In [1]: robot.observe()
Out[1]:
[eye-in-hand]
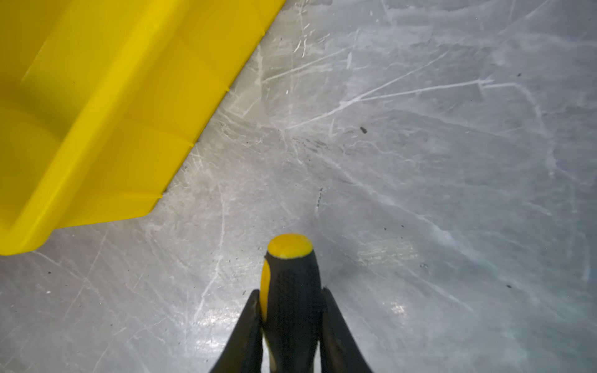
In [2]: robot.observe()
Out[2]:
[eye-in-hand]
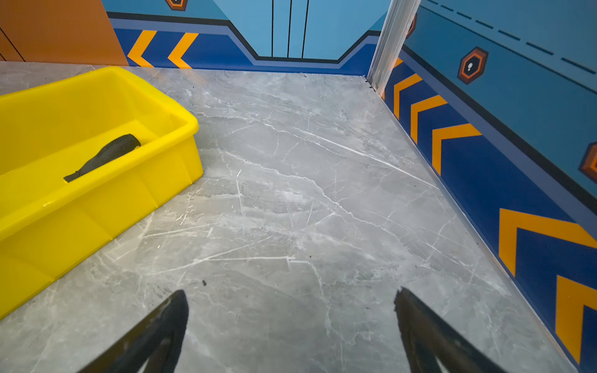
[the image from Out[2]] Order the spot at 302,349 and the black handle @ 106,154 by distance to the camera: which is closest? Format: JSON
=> {"estimate": "spot at 302,349"}
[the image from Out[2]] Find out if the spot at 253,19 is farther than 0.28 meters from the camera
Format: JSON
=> {"estimate": true}
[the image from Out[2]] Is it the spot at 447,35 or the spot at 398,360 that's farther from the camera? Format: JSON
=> {"estimate": "spot at 447,35"}
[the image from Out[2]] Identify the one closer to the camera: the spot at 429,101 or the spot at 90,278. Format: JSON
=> {"estimate": "spot at 90,278"}
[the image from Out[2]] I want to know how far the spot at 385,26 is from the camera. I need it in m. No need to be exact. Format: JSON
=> {"estimate_m": 0.47}
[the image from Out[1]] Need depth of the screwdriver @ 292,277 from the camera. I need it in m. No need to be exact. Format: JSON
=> {"estimate_m": 0.08}
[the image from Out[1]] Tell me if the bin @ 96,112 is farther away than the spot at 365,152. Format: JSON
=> {"estimate": false}
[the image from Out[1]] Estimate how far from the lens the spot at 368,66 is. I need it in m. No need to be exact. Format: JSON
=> {"estimate_m": 0.15}
